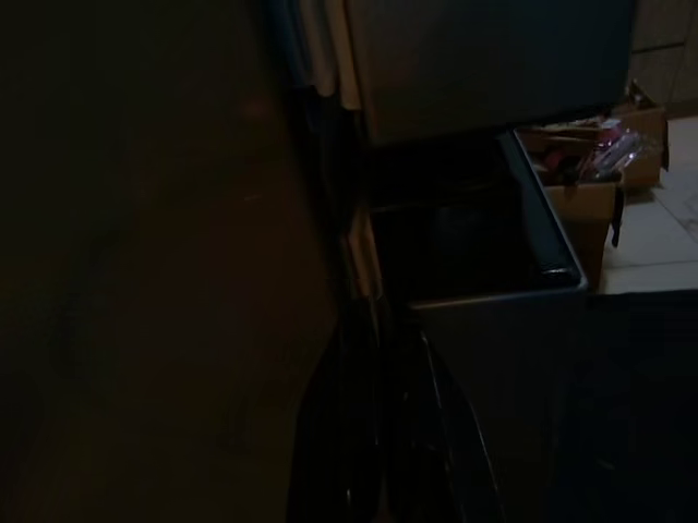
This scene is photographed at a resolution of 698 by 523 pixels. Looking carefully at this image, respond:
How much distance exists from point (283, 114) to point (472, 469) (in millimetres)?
70

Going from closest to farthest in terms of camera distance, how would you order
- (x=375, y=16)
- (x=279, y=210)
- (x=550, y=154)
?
(x=375, y=16), (x=279, y=210), (x=550, y=154)

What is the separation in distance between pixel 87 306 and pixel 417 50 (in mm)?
92

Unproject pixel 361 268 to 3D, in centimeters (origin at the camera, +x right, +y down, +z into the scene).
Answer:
(0.2, 0.2, 9.6)

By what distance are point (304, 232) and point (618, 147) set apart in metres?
1.196

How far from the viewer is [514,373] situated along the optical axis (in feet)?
0.352

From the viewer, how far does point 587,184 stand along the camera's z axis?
3.373 ft

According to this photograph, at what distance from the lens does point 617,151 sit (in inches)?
41.88

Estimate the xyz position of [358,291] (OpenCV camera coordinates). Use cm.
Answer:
(0.1, 0.7, 9.7)

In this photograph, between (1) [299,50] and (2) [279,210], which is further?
(2) [279,210]

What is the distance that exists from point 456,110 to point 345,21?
0.077 feet

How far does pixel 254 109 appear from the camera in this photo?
8.6 cm

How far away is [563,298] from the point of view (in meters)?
0.096

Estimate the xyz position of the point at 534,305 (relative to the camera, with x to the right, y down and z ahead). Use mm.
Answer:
(40, 10, 98)

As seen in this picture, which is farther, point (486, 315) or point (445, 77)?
point (486, 315)

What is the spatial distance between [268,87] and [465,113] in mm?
37

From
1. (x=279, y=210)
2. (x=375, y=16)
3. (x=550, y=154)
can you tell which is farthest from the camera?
(x=550, y=154)

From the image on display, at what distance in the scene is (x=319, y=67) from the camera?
0.074 metres

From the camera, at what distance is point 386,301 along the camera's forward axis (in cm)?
9.7

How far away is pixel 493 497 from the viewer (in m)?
0.064

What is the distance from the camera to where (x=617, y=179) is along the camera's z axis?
3.397 ft
